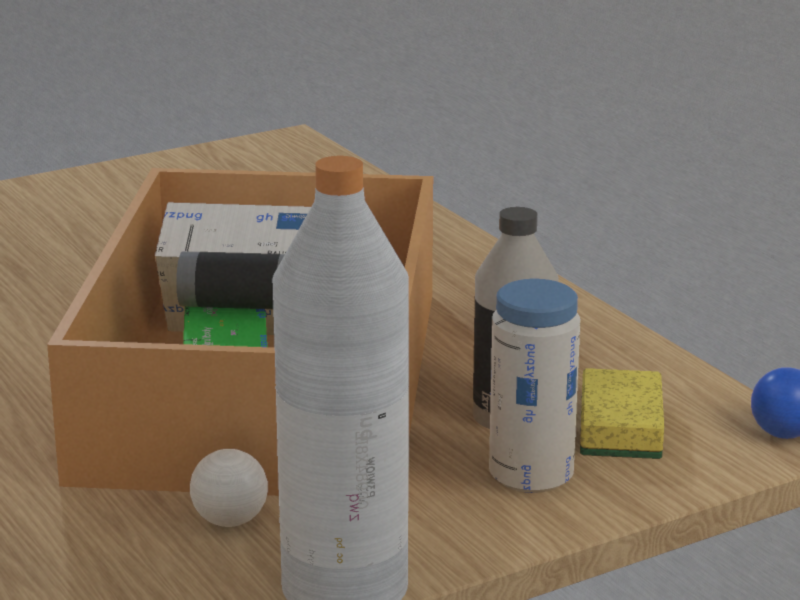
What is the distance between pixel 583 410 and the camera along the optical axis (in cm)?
148.6

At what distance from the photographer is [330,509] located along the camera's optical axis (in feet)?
4.050

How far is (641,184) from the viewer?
168.04 inches

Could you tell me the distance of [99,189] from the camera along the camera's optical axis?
2.017 meters

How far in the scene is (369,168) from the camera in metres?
2.077

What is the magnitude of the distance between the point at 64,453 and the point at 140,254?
0.921ft

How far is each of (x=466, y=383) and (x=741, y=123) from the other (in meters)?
3.209

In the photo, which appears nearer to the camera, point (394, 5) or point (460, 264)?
point (460, 264)

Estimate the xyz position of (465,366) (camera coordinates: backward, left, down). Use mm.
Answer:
(-1623, -57, 58)

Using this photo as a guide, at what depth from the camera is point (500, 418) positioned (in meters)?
1.406

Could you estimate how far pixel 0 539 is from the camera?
53.65 inches

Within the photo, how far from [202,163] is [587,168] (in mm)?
2371

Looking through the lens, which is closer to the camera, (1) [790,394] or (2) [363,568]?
(2) [363,568]

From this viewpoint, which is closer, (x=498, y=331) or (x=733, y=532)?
(x=498, y=331)

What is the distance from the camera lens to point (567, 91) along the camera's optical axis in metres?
4.897

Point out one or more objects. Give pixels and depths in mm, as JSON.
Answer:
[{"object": "bottle", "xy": [342, 399], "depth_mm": 1201}]

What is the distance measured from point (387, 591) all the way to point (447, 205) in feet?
9.530

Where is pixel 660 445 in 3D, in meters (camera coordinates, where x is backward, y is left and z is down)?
(-1.467, -0.204, 0.114)
